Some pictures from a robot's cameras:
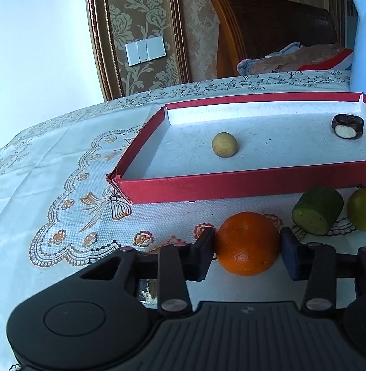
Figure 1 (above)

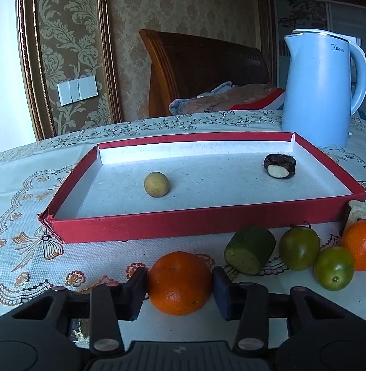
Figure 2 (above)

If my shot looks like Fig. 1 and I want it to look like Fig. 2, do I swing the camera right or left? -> right
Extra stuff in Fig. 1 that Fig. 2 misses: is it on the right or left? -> left
